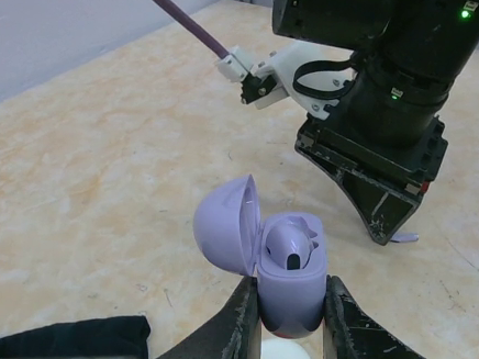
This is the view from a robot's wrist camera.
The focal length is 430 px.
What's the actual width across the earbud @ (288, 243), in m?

0.013

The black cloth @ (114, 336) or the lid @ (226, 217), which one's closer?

lid

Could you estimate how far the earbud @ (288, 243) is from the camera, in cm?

11.8

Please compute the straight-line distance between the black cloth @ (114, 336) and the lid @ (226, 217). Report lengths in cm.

20.3

